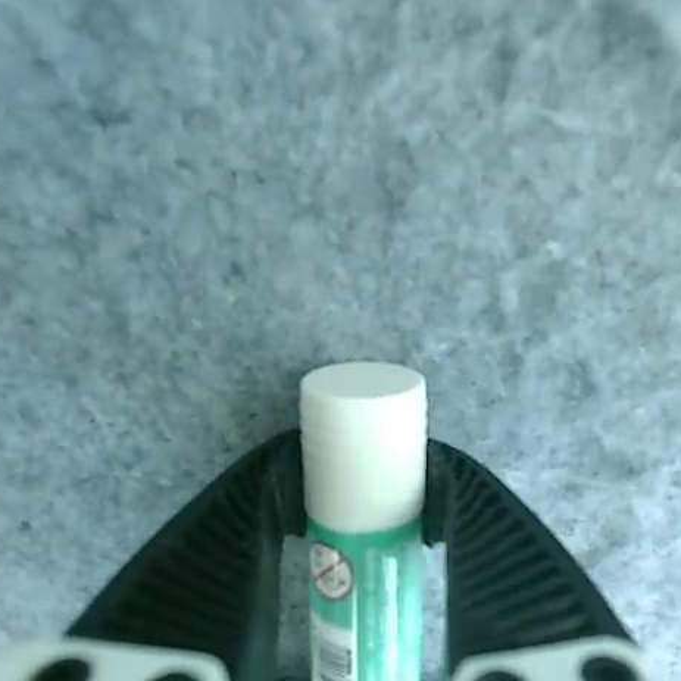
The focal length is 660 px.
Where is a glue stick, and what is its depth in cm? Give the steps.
Location: (361, 408)
Edges: (308, 521), (419, 521)
Size in pixels = 419 − 308 = 111 px
True size ≈ 1.8 cm
Depth = focal length × true size / size in pixels = 660 × 1.8 / 111 = 10.7 cm
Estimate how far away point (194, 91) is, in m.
0.10
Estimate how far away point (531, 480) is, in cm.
12.1
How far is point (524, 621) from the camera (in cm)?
8.4
